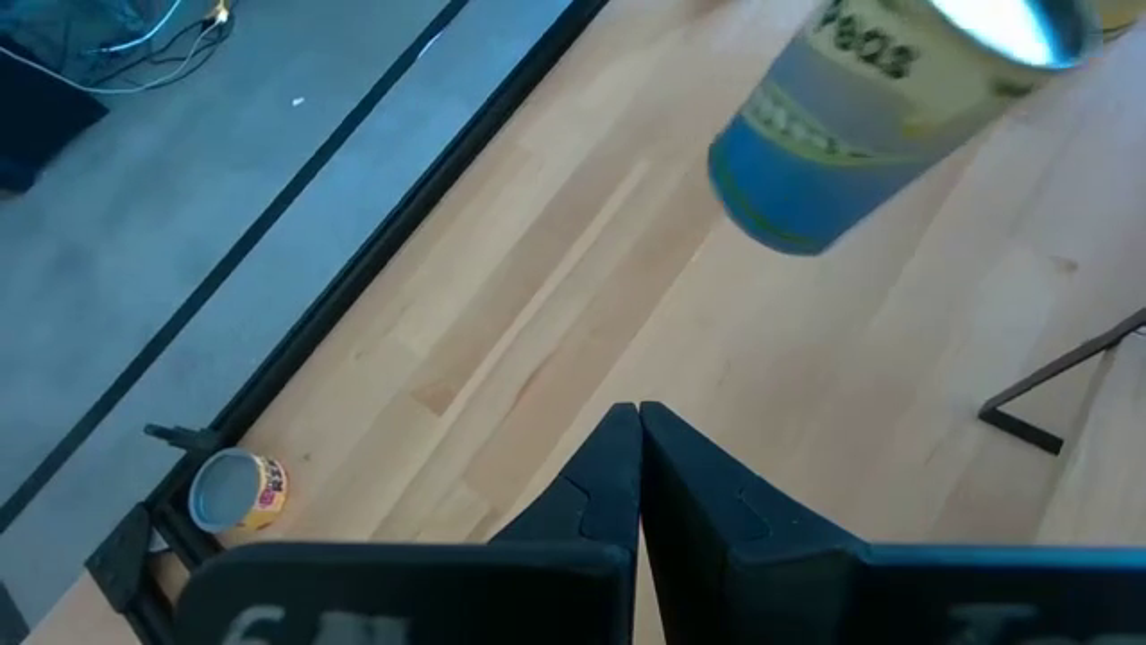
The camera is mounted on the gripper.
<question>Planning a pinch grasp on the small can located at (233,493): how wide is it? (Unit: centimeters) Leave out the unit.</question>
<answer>7.4</answer>
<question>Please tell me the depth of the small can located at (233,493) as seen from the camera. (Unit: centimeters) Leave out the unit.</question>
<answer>45.5</answer>
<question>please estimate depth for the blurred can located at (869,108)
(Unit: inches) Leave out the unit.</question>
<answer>6.6</answer>
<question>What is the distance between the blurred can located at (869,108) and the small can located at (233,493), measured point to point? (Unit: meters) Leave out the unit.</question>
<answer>0.498</answer>
